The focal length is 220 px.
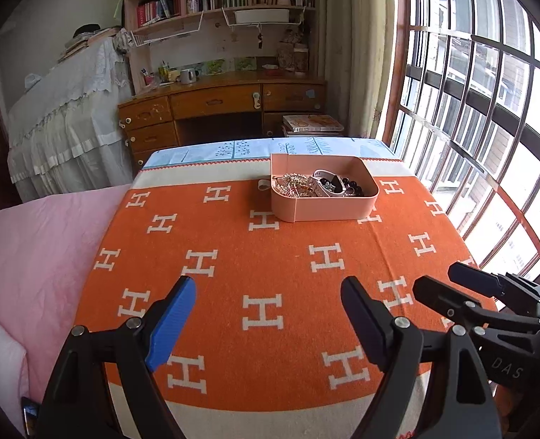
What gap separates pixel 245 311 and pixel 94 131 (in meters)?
1.46

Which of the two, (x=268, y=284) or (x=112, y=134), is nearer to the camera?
(x=268, y=284)

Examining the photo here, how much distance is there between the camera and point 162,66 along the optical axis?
49.96 inches

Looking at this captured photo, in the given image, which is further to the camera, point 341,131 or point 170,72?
point 170,72

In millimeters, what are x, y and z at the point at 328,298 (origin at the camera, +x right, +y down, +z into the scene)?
(72, 99, 252)

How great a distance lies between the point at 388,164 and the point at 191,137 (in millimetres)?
1232

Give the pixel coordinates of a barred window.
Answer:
[488, 153]

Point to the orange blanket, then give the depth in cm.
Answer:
(275, 263), 29.3 cm

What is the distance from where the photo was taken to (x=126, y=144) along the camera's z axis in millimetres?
1172

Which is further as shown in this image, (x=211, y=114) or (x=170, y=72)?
(x=170, y=72)

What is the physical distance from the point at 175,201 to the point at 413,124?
0.99 metres

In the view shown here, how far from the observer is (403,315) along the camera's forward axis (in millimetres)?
224

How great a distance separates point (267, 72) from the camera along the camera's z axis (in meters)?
1.16

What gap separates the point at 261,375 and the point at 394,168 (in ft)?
1.68

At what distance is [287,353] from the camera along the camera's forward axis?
0.21 m

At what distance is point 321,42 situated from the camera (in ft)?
3.33

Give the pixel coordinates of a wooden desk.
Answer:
(222, 103)

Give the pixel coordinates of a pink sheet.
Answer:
(44, 242)

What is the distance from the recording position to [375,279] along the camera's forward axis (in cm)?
26.7

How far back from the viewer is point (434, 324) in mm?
206

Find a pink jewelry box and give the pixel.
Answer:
(325, 210)

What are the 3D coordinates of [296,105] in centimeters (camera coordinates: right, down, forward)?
(15.2, -64.8, 112.0)
